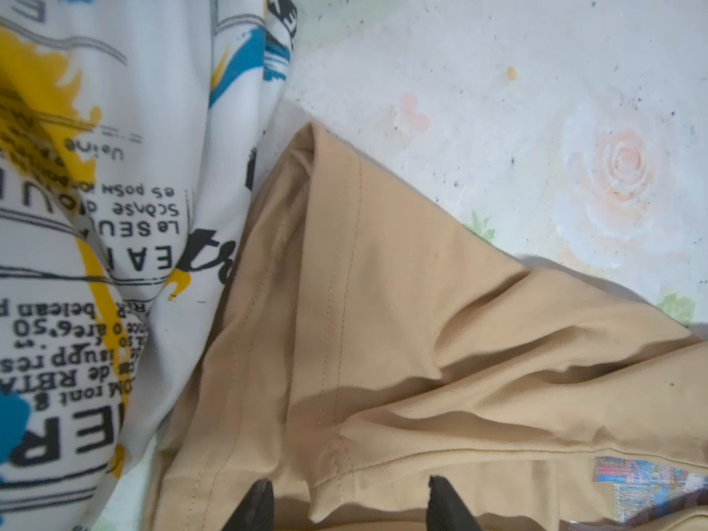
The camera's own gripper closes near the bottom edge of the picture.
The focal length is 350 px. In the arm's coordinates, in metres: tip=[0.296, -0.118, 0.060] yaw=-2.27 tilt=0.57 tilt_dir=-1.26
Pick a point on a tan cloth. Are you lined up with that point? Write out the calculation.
Tan cloth: at (401, 359)
Spot straight below the gripper: (318, 452)
Error right in the picture: about 0.037 m
Error up in the picture: about 0.029 m
Picture right, in the arm's axes = (cos(yaw), sin(yaw)) = (cos(-2.27), sin(-2.27)) = (-0.644, -0.765)
Picture up, in the arm's axes = (-sin(yaw), cos(yaw)) = (0.765, -0.644)
Move = error right * picture right + error up * picture up = 0.037 * (-0.644, -0.765) + 0.029 * (0.765, -0.644) = (-0.002, -0.047) m
Target = tip + move = (0.296, -0.118) + (-0.002, -0.047) = (0.294, -0.165) m
Distance to move = sqrt((-0.002)^2 + (-0.047)^2) = 0.047 m
Lined up (within 0.02 m)? 0.047 >= 0.02, so no
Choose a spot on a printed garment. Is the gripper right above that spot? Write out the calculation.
Printed garment: at (64, 124)
Spot straight below the gripper: (318, 452)
Error right in the picture: about -0.067 m
Error up in the picture: about 0.090 m
Picture right, in the arm's axes = (cos(yaw), sin(yaw)) = (cos(-2.27), sin(-2.27)) = (-0.644, -0.765)
Picture up, in the arm's axes = (-sin(yaw), cos(yaw)) = (0.765, -0.644)
Move = error right * picture right + error up * picture up = -0.067 * (-0.644, -0.765) + 0.090 * (0.765, -0.644) = (0.112, -0.007) m
Target = tip + move = (0.296, -0.118) + (0.112, -0.007) = (0.408, -0.125) m
Distance to move = sqrt(0.112^2 + (-0.007)^2) = 0.112 m
Lined up (within 0.02 m)? 0.112 >= 0.02, so no
